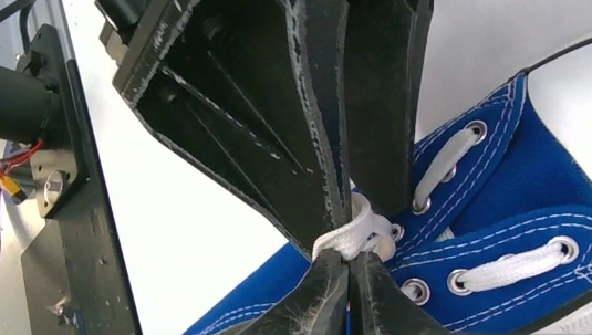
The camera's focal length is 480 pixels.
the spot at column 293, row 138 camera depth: 5.5 in.
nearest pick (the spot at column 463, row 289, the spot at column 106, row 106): The spot at column 463, row 289.
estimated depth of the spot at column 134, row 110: 5.8 in.
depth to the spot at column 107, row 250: 15.0 in.
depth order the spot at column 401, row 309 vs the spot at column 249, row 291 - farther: The spot at column 249, row 291.
